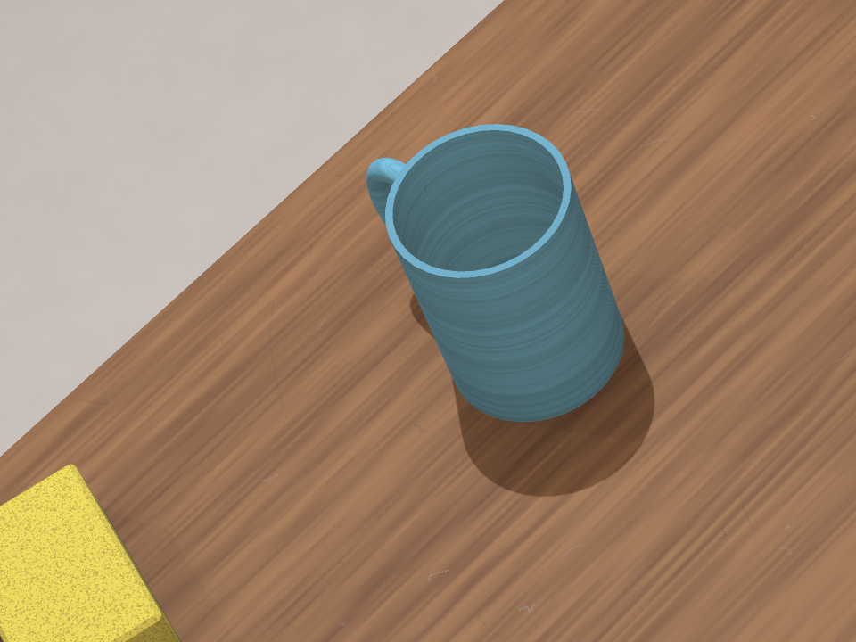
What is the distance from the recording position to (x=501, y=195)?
120.3 cm

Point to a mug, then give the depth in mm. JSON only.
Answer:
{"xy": [521, 308], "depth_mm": 1149}

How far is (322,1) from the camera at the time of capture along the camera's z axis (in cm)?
250.0

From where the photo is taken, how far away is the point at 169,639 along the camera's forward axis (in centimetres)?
117.1

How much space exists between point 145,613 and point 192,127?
52.24 inches

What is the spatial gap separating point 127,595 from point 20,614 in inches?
1.72

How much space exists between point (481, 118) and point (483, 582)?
0.767 ft

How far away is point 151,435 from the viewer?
1.254 metres

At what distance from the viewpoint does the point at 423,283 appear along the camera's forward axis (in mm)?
1149

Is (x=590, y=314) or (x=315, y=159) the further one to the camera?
(x=315, y=159)

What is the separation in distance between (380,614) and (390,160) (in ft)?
0.588

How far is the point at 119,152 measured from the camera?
8.074ft

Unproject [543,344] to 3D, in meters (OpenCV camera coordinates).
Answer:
(0.045, 0.009, 1.170)

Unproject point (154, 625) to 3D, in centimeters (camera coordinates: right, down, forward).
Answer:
(-10.5, 11.7, 116.0)

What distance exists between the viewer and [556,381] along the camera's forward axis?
1190mm

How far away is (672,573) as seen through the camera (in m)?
1.152

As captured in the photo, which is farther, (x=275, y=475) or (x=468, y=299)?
(x=275, y=475)

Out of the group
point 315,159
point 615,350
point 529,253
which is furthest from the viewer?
point 315,159
